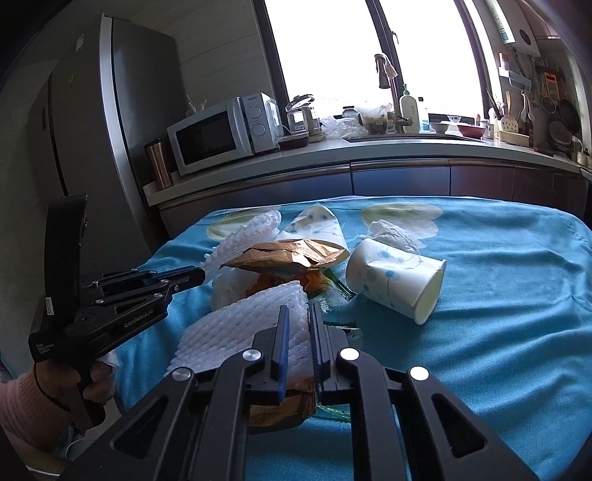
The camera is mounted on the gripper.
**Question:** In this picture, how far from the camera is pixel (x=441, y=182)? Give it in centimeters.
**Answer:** 60.6 cm from the camera.

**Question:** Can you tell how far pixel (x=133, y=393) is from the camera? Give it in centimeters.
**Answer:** Roughly 14.9 cm.

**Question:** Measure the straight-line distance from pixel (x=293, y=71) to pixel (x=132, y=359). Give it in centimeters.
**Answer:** Somewhere around 143.6 cm.

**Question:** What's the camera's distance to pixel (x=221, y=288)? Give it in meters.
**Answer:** 0.231 m from the camera.

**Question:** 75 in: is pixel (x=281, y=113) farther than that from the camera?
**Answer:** No

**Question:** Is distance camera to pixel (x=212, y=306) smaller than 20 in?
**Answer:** Yes

